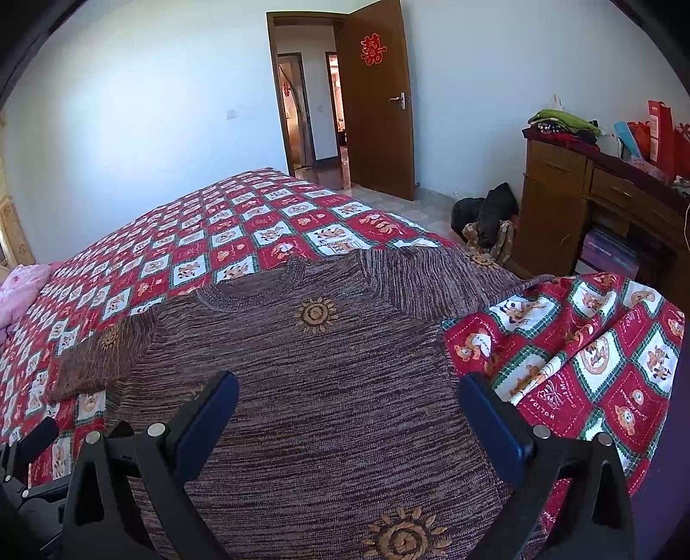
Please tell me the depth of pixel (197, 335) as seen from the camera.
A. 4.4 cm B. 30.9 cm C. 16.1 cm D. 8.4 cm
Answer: B.
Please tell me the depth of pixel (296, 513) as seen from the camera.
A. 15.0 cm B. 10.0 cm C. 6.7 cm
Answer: A.
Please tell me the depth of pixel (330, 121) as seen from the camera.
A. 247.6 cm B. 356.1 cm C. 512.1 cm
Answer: B.
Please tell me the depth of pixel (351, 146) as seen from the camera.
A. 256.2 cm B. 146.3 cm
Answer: A.
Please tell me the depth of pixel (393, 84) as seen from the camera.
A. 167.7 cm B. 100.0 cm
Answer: A.
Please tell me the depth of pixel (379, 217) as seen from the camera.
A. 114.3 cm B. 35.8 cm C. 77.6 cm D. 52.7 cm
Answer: D.
